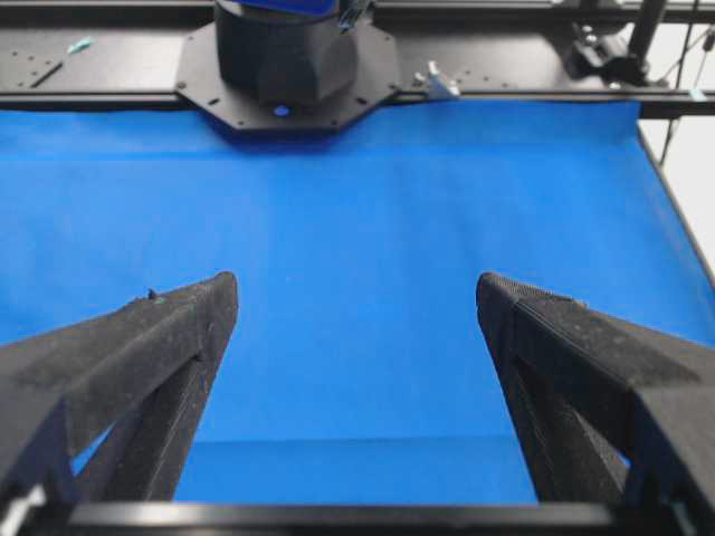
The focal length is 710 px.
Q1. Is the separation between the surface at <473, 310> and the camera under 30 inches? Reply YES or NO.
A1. YES

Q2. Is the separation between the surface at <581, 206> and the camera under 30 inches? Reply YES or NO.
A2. YES

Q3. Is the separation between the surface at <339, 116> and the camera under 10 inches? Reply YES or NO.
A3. NO

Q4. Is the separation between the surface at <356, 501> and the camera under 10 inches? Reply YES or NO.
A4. NO

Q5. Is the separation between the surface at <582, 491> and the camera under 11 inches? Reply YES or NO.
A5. YES

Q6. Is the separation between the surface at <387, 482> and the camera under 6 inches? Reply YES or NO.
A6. NO

